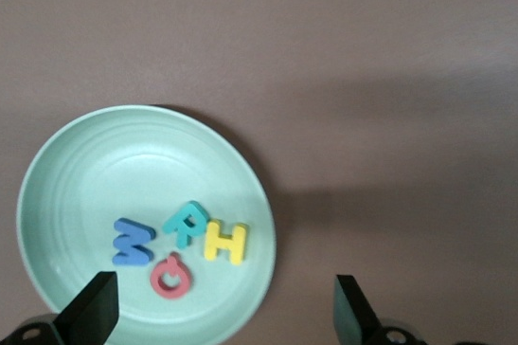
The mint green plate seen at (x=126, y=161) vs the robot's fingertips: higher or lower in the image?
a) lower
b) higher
b
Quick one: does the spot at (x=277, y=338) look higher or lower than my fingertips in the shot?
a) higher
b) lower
b
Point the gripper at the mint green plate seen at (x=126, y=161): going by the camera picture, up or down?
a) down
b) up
b
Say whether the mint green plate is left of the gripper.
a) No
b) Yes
b
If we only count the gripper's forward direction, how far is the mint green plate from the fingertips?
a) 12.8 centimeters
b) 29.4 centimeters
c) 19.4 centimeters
a
